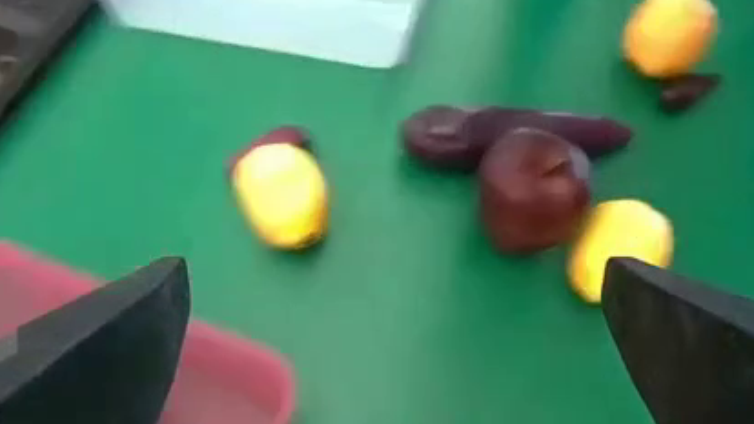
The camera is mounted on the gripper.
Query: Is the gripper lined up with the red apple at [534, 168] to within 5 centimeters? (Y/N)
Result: N.
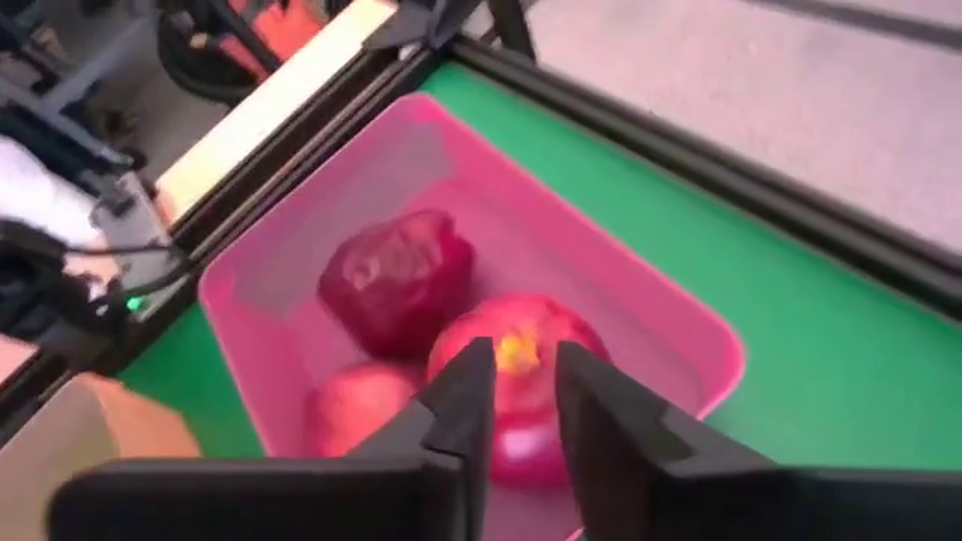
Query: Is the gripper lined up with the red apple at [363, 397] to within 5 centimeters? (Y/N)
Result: N.
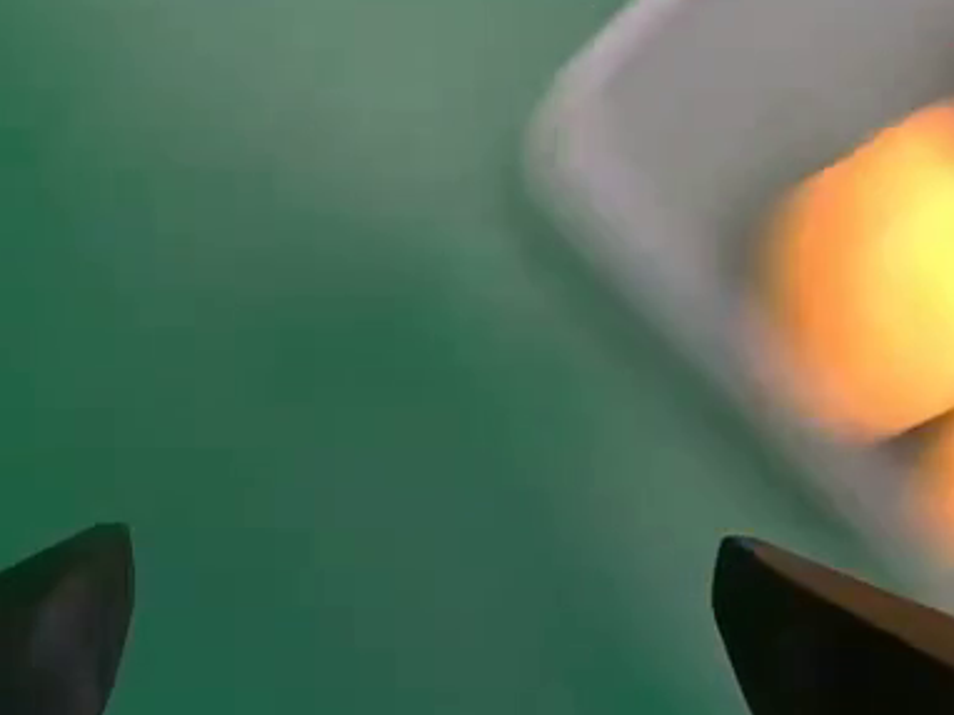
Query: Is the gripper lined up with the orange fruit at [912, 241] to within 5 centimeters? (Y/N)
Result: N.
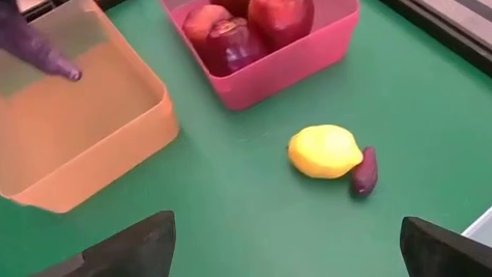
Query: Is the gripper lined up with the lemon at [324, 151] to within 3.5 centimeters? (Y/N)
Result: N.
